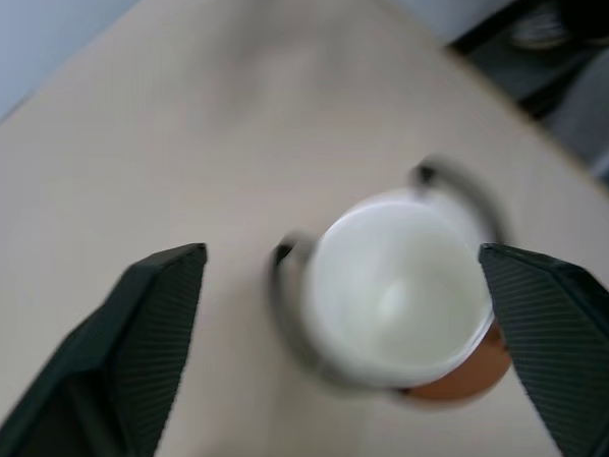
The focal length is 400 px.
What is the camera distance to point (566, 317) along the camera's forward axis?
2.79 inches

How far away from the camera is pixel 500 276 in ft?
0.311

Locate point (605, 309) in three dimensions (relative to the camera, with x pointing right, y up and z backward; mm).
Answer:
(51, -14, -67)

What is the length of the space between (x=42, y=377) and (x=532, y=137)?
296mm

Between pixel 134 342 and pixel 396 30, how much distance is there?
0.354m

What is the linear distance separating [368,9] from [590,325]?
368 millimetres

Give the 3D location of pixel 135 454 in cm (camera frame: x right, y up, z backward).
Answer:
(-2.8, -3.8, -6.7)

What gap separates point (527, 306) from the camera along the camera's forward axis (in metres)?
0.084

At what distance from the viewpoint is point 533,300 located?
82mm

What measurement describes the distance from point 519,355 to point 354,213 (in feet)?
0.384

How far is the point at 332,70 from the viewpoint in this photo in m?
0.355

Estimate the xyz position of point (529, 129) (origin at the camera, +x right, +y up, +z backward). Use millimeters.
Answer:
(152, 67, -271)

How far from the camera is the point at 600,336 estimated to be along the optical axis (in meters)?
0.064

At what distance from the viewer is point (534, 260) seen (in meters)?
0.083

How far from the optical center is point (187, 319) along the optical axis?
89 mm

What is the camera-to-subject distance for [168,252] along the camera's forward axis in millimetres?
94

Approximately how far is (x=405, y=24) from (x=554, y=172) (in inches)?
7.06

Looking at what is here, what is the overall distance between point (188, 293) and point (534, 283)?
7.3 centimetres
